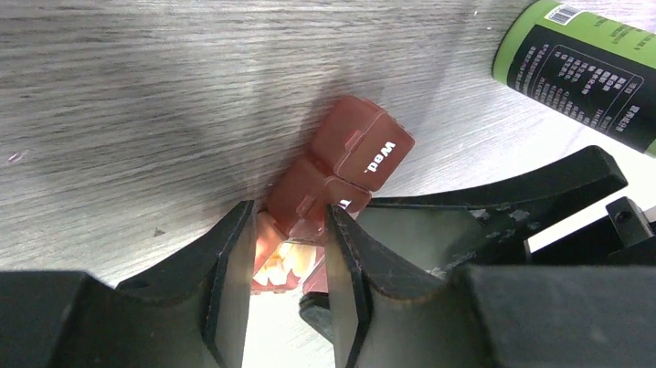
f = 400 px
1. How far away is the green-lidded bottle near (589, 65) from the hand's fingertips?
Around 16.1 cm
